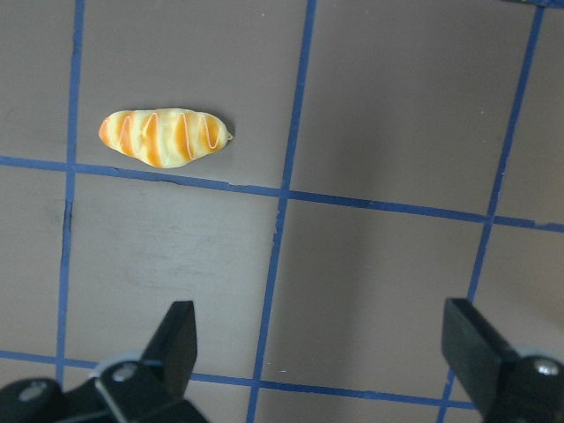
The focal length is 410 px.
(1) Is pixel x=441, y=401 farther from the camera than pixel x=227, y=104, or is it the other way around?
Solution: pixel x=441, y=401
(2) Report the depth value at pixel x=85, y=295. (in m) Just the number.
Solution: 0.489
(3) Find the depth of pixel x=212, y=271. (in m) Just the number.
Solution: 0.486
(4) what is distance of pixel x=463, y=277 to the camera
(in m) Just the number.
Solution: 0.492
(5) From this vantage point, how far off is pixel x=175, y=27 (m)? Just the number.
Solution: 0.436
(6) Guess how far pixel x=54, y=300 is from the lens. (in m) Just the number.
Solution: 0.489
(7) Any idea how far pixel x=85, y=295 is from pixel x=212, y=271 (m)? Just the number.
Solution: 0.155
